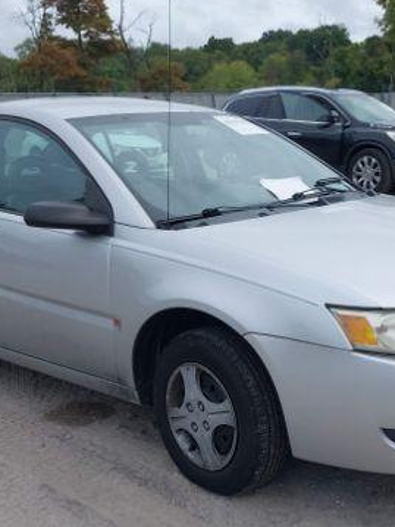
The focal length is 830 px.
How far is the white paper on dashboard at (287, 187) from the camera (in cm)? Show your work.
Edges: (264, 188), (309, 186)
Real size ≈ 22.7 cm
Size in the image = √((309 − 264)² + (188 − 186)²) = 45 px
Distance = focal length × real size / size in the image = 830 × 22.7 / 45 = 418.7 cm
